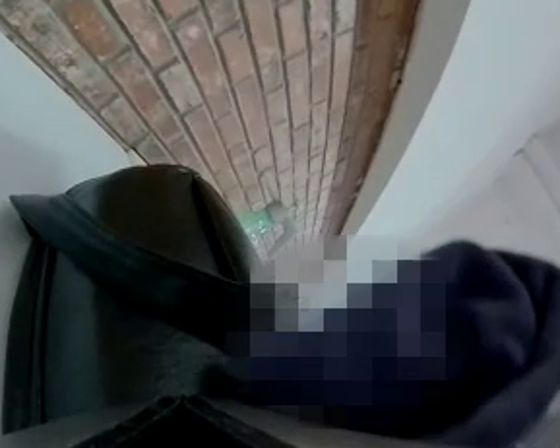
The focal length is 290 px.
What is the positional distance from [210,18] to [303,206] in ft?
3.24

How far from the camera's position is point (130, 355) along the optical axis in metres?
0.11

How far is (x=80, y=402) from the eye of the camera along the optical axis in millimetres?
92

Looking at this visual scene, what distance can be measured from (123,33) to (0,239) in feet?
1.20

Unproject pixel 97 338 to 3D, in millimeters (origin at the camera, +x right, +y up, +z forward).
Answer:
(-82, -54, 111)

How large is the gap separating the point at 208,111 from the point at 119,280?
537 mm

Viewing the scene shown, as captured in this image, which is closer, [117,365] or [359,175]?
[117,365]

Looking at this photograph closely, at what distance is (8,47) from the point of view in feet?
0.79

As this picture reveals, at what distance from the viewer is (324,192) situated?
4.357ft

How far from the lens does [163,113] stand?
524 millimetres

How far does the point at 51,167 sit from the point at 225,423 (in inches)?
11.91

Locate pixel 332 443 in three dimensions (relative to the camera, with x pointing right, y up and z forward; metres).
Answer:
(0.018, -0.058, 0.071)

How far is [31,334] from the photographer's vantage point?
0.346ft

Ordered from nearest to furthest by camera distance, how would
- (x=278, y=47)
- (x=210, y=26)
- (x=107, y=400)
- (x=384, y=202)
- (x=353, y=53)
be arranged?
(x=107, y=400)
(x=210, y=26)
(x=278, y=47)
(x=353, y=53)
(x=384, y=202)

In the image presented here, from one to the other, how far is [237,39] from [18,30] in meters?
0.35

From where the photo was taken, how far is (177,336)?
120 millimetres

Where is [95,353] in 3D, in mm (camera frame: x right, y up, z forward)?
(-81, -60, 106)

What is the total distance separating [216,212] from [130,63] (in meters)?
0.36

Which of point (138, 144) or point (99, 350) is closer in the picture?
point (99, 350)

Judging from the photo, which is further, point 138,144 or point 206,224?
point 138,144

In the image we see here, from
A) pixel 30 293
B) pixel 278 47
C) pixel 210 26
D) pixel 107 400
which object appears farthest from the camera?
pixel 278 47

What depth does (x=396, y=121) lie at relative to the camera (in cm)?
90.6

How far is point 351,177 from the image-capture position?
4.324 ft
